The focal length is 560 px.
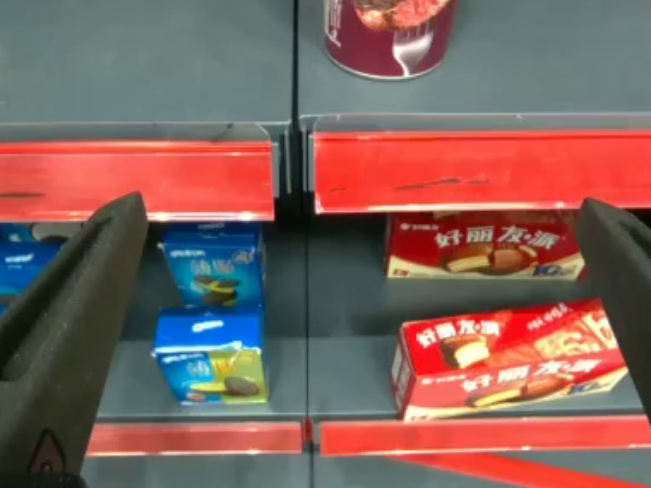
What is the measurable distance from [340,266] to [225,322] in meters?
0.209

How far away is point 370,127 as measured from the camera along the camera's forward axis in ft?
0.886

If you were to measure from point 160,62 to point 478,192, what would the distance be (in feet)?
0.587

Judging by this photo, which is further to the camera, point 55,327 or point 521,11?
point 521,11

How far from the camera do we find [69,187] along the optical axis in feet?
0.888

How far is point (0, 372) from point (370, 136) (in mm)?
207

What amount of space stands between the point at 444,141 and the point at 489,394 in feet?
1.138

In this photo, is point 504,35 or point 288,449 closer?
point 504,35

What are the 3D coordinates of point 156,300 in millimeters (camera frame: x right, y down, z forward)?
(-193, 64, 640)

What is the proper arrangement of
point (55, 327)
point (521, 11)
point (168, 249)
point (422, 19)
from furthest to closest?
point (168, 249)
point (521, 11)
point (422, 19)
point (55, 327)

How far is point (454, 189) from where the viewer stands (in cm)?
27.3

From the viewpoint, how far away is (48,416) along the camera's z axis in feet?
0.256

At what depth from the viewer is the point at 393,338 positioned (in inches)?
24.43

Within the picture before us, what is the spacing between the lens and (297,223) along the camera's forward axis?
70.8cm

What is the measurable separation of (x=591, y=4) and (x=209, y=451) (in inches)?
20.64

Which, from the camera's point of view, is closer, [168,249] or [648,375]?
[648,375]

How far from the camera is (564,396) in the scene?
0.568 meters

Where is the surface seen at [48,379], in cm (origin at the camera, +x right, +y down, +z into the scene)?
(-3.9, 1.9, 7.8)

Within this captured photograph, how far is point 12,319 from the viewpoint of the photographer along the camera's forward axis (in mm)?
84

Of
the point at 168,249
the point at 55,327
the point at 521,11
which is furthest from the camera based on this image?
the point at 168,249

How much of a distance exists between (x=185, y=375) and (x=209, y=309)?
6.7cm

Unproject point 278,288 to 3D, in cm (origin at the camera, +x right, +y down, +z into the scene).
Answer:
(-5.5, 5.2, 65.7)

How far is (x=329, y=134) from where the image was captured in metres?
0.263
